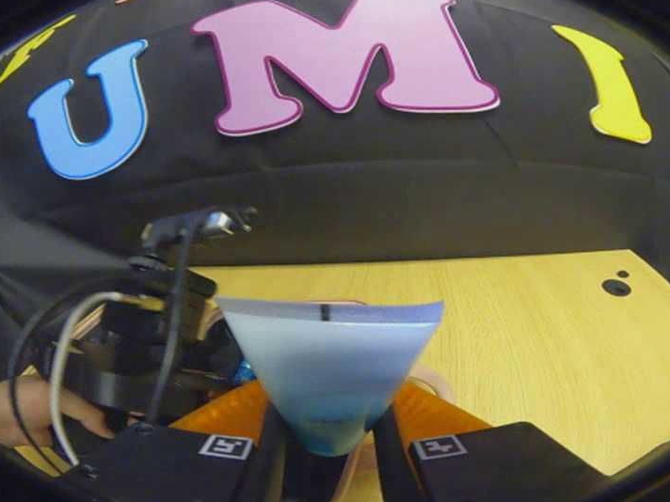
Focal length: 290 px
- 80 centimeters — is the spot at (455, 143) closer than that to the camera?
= Yes.
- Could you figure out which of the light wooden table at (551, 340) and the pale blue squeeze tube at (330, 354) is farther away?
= light wooden table
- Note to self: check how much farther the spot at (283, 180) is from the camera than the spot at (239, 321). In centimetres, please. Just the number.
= 32.8
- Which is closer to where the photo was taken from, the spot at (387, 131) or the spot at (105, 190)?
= spot at (387, 131)
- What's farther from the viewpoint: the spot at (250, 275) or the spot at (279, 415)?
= spot at (250, 275)
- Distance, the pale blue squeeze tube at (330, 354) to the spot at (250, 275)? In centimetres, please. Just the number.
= 47.1
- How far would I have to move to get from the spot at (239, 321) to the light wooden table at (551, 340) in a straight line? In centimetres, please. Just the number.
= 35.4
